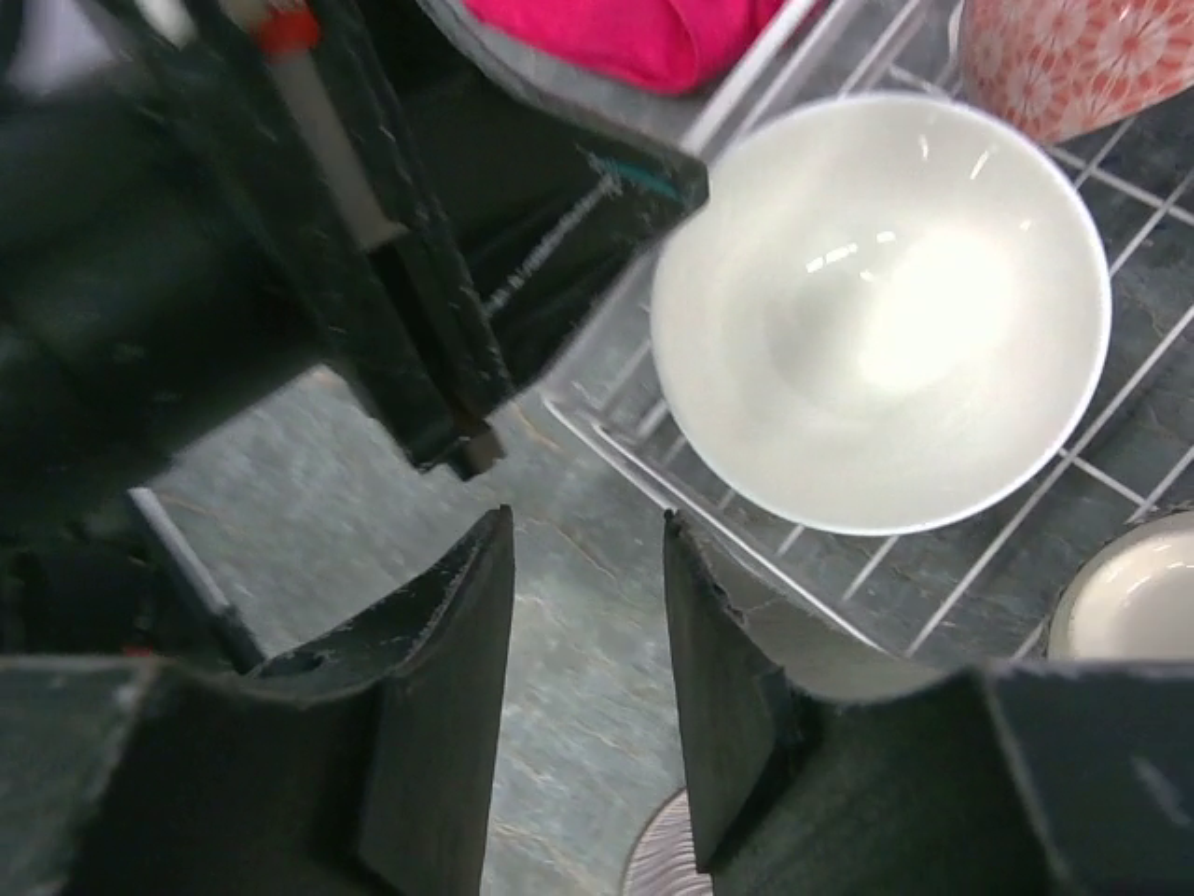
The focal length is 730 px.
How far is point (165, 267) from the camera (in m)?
0.10
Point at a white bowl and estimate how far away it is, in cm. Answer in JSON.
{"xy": [881, 307], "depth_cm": 23.4}
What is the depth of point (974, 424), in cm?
20.8
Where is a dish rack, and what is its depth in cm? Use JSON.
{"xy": [959, 592], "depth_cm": 27.6}
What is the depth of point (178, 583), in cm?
37.8
